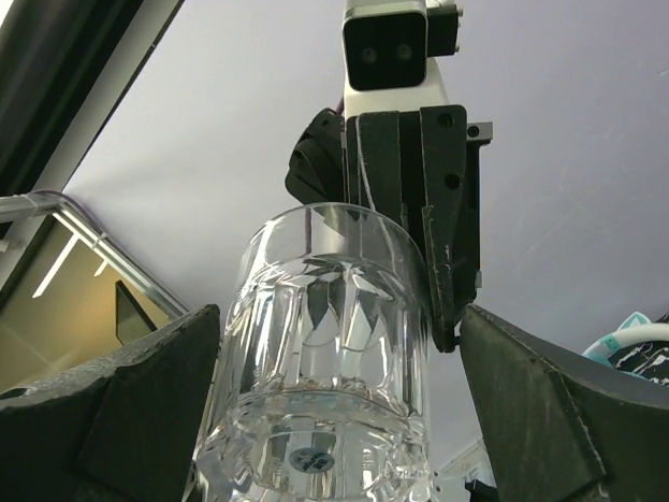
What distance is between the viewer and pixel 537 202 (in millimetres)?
669

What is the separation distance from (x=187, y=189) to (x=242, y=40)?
27.4 cm

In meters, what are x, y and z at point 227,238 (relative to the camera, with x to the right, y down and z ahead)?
(-0.198, -0.023, 0.781)

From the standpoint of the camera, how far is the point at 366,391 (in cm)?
10.6

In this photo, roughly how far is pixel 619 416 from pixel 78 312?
3.179 metres

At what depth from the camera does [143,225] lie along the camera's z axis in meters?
0.808

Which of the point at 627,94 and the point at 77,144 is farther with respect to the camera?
the point at 77,144

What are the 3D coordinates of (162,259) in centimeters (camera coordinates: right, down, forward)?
(-33.3, 1.7, 81.7)

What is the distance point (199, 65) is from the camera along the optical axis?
0.716 metres

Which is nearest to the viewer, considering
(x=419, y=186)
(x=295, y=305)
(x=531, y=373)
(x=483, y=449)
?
(x=531, y=373)

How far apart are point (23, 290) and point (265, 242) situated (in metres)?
3.296

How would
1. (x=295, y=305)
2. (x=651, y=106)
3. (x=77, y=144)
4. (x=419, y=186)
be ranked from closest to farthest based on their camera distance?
(x=295, y=305) → (x=419, y=186) → (x=651, y=106) → (x=77, y=144)

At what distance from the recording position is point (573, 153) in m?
0.641

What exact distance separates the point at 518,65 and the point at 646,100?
19.1 centimetres

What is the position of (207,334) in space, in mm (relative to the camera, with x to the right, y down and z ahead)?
(-40, 27, 134)

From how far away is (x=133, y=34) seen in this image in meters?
2.208

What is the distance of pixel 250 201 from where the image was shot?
2.479 ft

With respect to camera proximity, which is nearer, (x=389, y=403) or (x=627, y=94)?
(x=389, y=403)

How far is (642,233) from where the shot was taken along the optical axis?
2.125ft

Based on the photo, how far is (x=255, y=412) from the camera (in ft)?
0.336

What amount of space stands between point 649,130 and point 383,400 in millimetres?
715

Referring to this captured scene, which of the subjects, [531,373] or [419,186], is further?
[419,186]

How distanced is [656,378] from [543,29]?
52.4 centimetres
